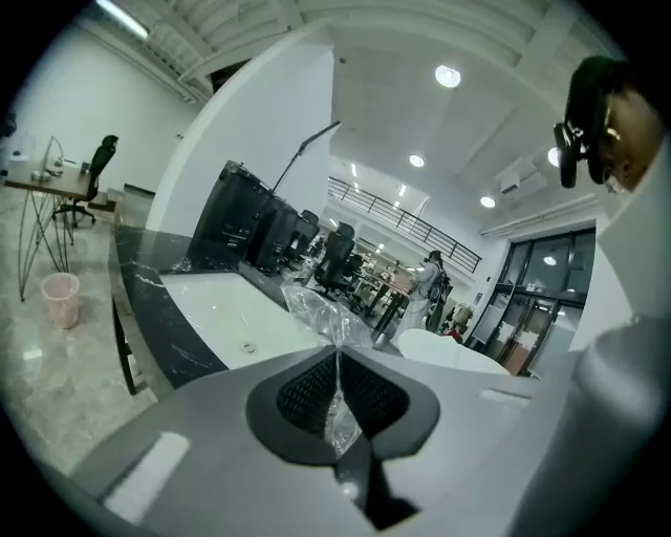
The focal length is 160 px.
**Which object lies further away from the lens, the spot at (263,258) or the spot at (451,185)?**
spot at (451,185)

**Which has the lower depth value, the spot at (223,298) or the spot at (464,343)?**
spot at (223,298)

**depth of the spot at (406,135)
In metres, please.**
4.06

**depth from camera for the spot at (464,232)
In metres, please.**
5.25

